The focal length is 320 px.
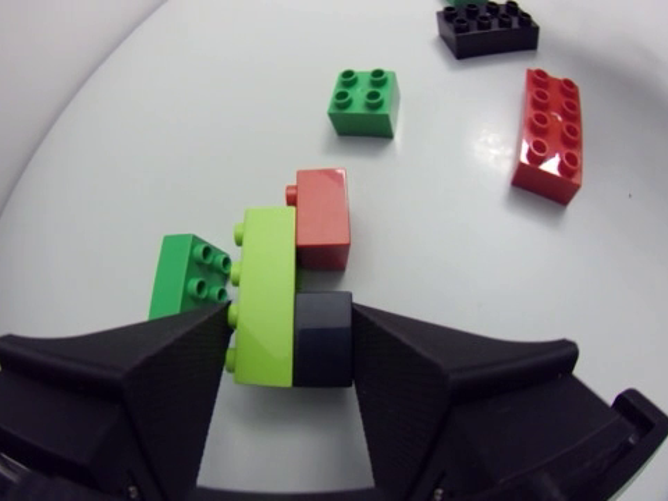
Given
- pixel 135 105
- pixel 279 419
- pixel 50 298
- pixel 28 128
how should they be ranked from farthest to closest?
pixel 28 128 > pixel 135 105 > pixel 50 298 > pixel 279 419

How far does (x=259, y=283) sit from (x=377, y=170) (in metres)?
0.08

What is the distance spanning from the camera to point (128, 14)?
358mm

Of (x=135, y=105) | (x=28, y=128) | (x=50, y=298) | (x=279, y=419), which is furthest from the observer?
(x=28, y=128)

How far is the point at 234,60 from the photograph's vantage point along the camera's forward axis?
21.9cm

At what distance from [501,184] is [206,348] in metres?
0.14

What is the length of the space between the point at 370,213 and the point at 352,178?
21mm

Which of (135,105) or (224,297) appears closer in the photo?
(224,297)

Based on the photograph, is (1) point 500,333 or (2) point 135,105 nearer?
(1) point 500,333

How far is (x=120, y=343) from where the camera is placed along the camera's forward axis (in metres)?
0.05

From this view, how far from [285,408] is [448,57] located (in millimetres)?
210

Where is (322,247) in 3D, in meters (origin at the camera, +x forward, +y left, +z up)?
(0.113, 0.004, 0.001)

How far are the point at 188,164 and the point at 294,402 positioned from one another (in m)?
0.16

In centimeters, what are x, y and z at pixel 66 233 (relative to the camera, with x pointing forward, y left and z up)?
(22.1, 25.3, 1.2)

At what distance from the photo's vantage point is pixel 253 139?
0.18m

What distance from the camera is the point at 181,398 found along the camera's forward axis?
0.197 feet

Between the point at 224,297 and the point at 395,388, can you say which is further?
the point at 224,297

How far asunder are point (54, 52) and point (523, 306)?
0.67 m

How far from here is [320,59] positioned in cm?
18.8

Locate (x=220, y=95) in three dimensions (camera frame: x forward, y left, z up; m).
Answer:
(0.207, 0.083, 0.117)

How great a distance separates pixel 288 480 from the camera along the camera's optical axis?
113mm

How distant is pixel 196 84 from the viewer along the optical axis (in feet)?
0.73

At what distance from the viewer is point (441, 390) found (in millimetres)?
46
